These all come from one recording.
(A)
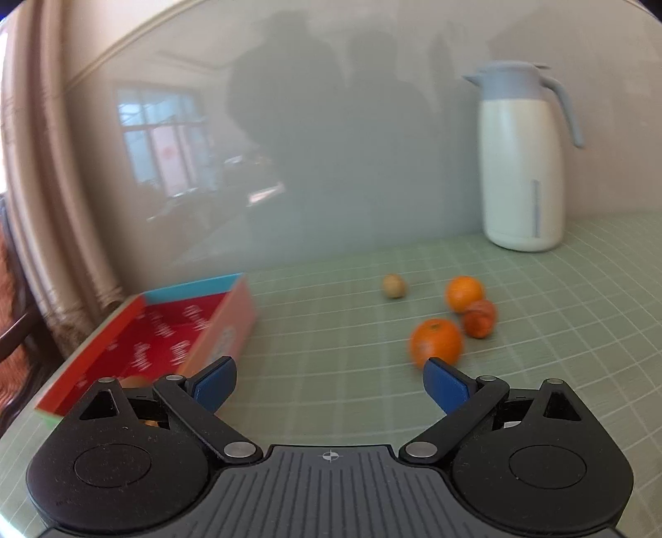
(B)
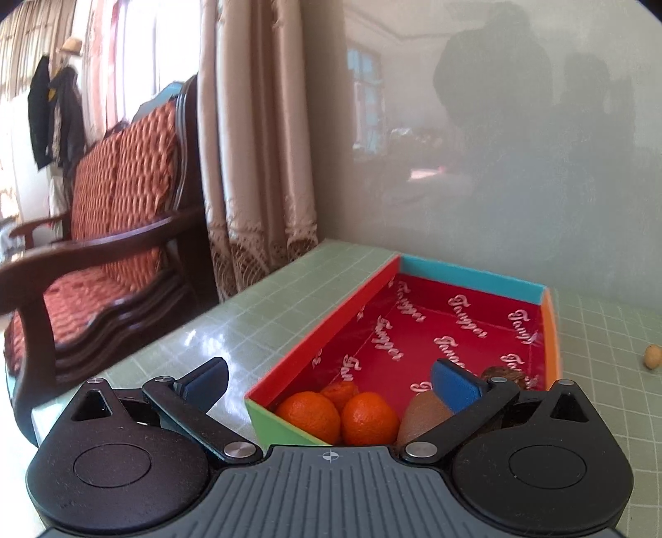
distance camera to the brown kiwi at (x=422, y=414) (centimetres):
15.7
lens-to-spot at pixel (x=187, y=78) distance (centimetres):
59.0
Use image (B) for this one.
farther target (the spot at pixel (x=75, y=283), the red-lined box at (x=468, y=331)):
spot at pixel (x=75, y=283)
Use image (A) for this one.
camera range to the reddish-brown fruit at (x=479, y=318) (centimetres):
23.9
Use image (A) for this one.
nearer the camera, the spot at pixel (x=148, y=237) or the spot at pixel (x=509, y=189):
spot at pixel (x=509, y=189)
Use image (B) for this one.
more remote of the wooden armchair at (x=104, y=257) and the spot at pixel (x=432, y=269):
wooden armchair at (x=104, y=257)
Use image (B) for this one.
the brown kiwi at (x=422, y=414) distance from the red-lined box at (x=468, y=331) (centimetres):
16.1
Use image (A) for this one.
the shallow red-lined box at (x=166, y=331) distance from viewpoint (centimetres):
37.7
